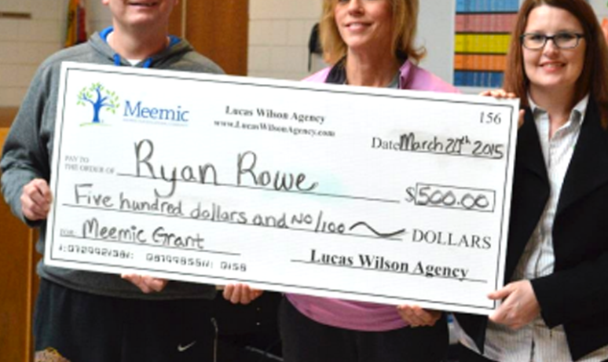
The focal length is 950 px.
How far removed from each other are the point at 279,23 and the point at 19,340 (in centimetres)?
468

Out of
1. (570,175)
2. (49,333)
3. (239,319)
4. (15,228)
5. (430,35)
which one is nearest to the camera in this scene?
(570,175)

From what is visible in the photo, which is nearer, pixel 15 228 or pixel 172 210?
pixel 172 210

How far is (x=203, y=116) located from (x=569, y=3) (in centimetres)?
77

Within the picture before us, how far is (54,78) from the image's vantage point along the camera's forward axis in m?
2.11

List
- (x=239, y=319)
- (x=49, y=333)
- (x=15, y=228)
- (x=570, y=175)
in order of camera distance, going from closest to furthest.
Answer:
1. (x=570, y=175)
2. (x=49, y=333)
3. (x=15, y=228)
4. (x=239, y=319)

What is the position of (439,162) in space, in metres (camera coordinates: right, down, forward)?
(0.27, -0.04, 1.90)

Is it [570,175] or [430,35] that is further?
[430,35]

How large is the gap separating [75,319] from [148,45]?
62 cm

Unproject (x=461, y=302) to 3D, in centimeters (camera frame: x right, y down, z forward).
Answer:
(31, 24, 185)

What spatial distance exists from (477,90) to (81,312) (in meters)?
4.32

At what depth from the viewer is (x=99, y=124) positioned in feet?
6.71

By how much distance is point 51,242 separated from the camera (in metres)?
2.06

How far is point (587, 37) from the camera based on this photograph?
5.84 ft

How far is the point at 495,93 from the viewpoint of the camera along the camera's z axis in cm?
184

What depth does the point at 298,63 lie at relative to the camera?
23.8 feet

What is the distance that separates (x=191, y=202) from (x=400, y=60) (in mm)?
551

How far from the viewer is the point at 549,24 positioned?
1.77 metres

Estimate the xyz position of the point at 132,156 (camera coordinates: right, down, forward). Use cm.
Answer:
(-37, -5, 204)

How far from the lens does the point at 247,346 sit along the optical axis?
12.3 feet

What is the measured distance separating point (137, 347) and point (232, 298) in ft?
0.80

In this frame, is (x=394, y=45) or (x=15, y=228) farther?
(x=15, y=228)

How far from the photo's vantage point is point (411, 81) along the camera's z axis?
2.06 meters
